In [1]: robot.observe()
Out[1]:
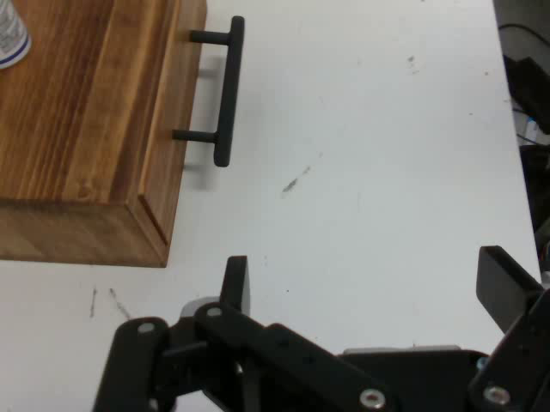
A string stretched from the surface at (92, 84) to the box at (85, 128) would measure 4.3 cm.
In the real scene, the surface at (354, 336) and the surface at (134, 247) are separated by 20.4 cm, point to point.
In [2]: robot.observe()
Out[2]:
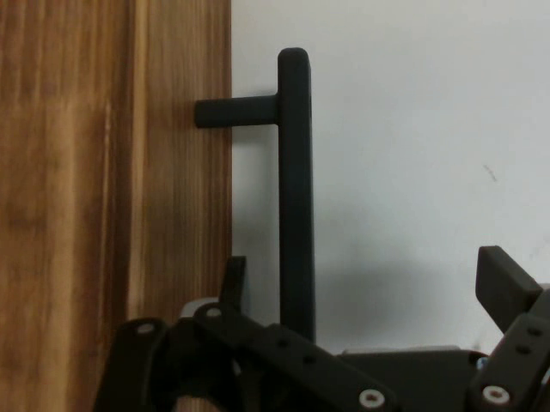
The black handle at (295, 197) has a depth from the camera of 23.5 cm.
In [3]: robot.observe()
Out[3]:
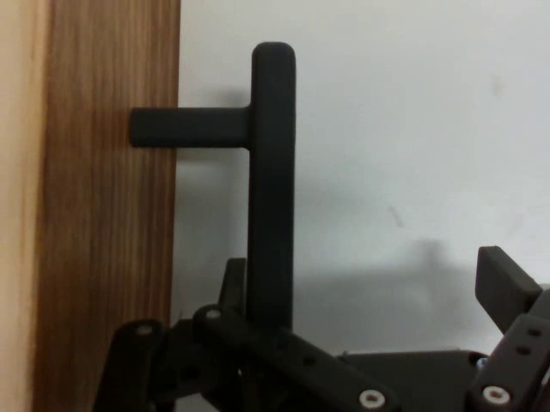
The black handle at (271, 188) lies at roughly 15.4 cm from the camera.
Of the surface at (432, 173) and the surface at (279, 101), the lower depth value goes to the surface at (279, 101).
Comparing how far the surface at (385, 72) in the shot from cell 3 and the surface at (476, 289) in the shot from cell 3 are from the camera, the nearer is the surface at (476, 289) in the shot from cell 3.
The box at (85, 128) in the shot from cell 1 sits 40.7 cm from the camera.
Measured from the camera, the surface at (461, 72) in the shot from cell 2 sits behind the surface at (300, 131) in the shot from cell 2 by 3.9 cm.
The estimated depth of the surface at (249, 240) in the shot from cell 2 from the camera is 28.6 cm.
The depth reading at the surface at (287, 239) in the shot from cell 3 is 15.2 cm.
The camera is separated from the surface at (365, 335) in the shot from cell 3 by 20.5 cm.
